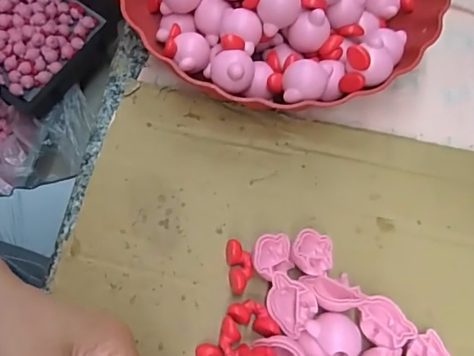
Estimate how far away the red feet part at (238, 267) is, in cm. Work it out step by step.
Edges: (232, 239), (240, 295)
Physical size ≈ 3.6 cm
Size in pixels = √((240 - 232)² + (295 - 239)²) = 57 px
Focal length ≈ 450 px
Depth = focal length · physical size / size in pixels = 450 · 3.6 / 57 = 28.4 cm
